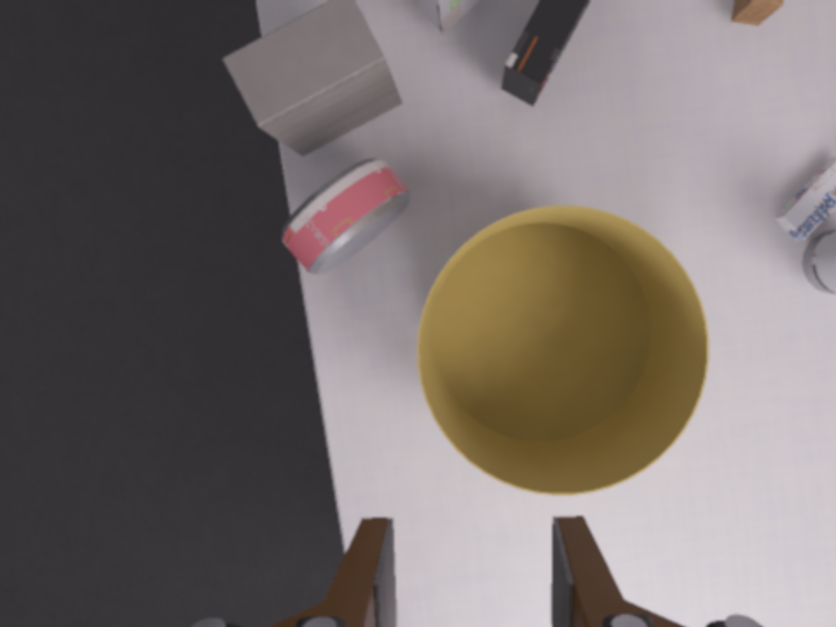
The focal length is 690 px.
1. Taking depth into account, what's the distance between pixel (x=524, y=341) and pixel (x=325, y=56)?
9.2 inches
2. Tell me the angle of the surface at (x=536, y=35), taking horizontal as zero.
0 deg
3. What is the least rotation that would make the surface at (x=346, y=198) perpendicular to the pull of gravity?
14 deg
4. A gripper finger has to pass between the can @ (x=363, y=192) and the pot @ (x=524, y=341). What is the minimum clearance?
1.9 inches
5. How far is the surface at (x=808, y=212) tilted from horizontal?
0 deg
